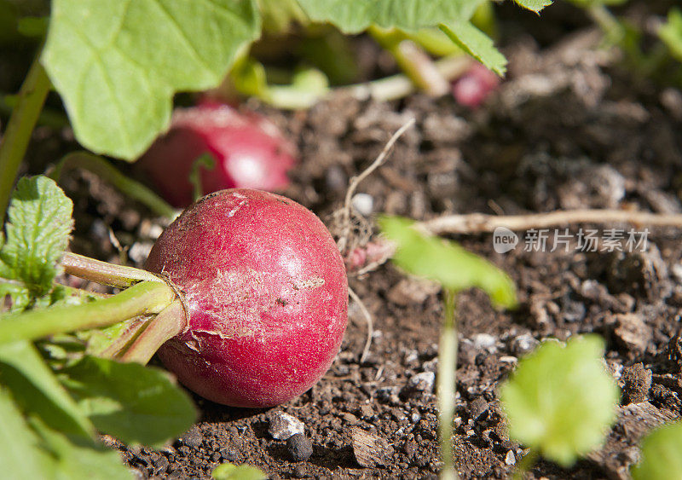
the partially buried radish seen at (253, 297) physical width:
0.03 m
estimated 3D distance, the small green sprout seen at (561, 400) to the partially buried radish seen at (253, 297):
0.04 m
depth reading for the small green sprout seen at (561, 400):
0.12 m
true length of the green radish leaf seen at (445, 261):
0.02 m
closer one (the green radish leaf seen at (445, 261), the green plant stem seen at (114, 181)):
the green radish leaf
